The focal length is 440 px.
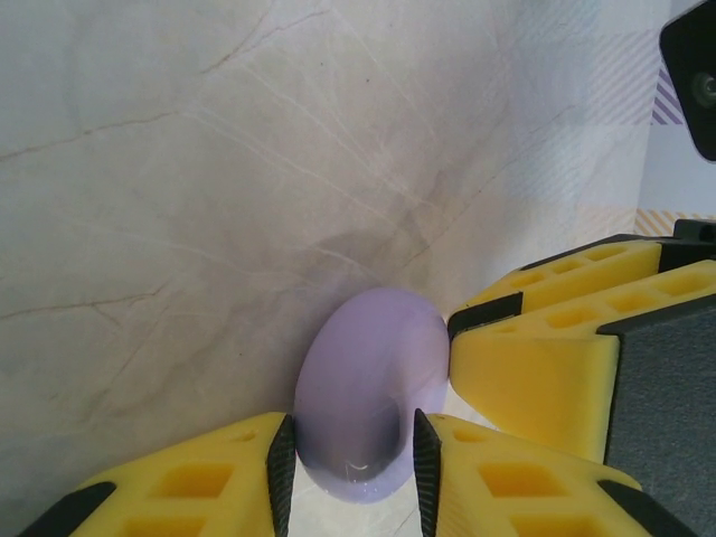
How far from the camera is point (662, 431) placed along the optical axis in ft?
0.281

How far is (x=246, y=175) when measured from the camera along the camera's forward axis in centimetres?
7.9

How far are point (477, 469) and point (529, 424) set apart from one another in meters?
0.038

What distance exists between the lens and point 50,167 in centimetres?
5.6

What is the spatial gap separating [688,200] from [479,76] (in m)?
0.435

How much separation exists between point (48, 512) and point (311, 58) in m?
0.085

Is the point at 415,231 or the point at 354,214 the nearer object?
the point at 354,214

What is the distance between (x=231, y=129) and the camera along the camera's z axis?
7.5 centimetres

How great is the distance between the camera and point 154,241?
6.9 centimetres

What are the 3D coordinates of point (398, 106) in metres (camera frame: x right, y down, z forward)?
(0.012, -0.040, 0.108)

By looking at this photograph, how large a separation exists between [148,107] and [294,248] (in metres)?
0.038

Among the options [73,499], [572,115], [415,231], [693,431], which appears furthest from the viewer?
[572,115]

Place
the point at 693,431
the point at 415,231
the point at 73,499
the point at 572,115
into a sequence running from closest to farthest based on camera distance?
the point at 73,499
the point at 693,431
the point at 415,231
the point at 572,115

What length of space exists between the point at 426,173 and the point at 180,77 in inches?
2.94

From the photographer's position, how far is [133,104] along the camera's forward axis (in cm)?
6.2

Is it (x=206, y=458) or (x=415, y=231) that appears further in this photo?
(x=415, y=231)

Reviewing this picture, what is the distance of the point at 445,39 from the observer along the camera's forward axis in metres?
0.119

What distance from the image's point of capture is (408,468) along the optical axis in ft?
0.333

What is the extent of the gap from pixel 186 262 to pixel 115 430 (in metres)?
0.029

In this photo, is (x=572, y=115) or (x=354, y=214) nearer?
(x=354, y=214)

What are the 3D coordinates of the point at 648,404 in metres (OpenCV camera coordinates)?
(0.058, 0.026, 0.085)

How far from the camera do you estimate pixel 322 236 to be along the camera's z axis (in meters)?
0.097

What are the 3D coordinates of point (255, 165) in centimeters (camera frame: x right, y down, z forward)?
(-1.7, -1.9, 8.0)
